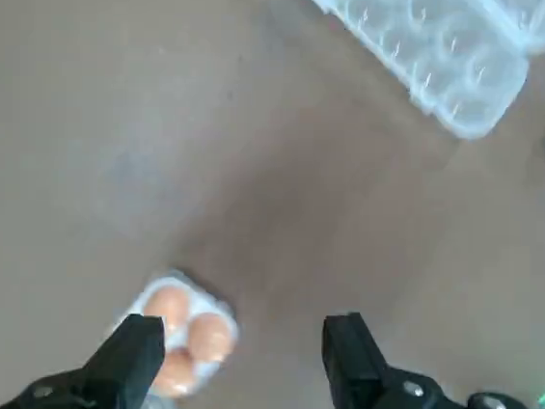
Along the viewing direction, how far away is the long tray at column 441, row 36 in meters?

approx. 0.381 m

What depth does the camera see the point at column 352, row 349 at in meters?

approx. 0.107 m

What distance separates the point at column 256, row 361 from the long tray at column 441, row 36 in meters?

approx. 0.401 m

